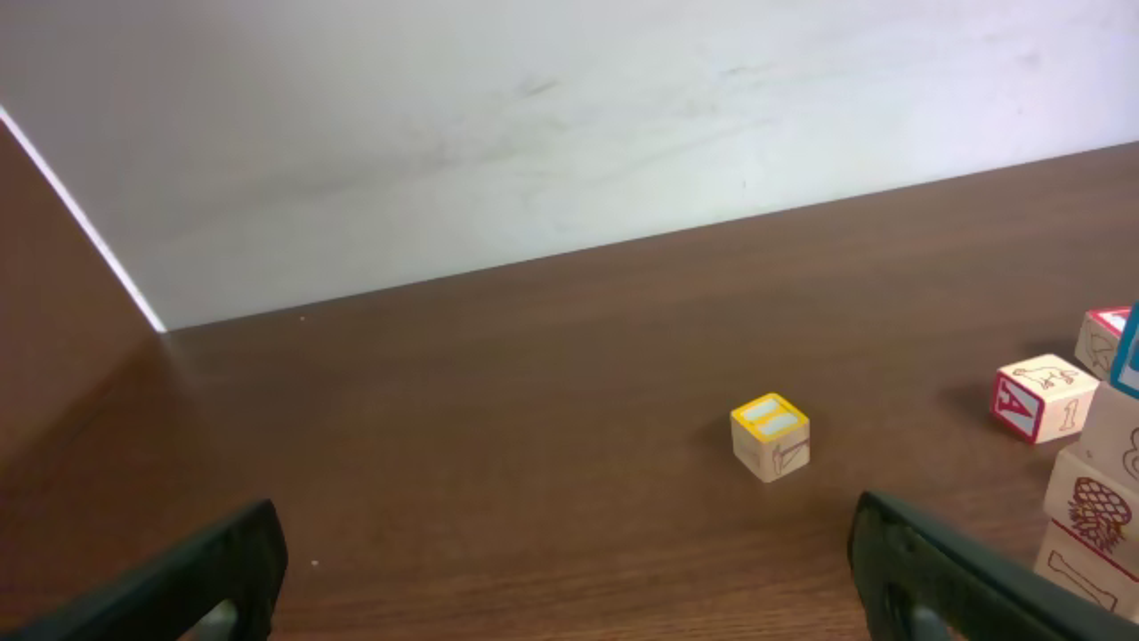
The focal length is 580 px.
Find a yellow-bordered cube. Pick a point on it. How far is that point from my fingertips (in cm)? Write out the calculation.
Where the fingertips would meet: at (565, 526), depth: about 9.5 cm
Yellow-bordered cube: at (767, 437), depth: about 29.3 cm
Forward = object depth - fingertip depth = 29.3 - 9.5 = 19.8 cm
Right of the fingertips: about 10.1 cm
Down from the fingertips: about 2.5 cm
Distance = sqrt(forward^2 + right^2 + down^2) = sqrt(19.8^2 + 10.1^2 + 2.5^2) = 22.4 cm
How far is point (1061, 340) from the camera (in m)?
0.348
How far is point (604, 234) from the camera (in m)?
0.626
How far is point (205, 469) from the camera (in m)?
0.430
